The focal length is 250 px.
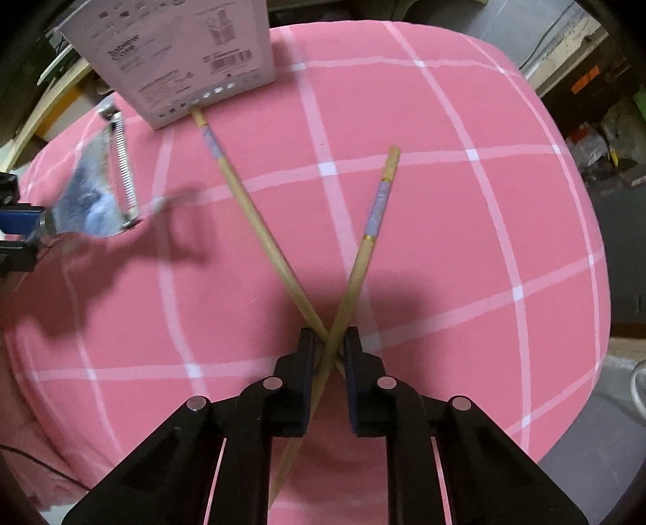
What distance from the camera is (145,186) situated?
0.487 feet
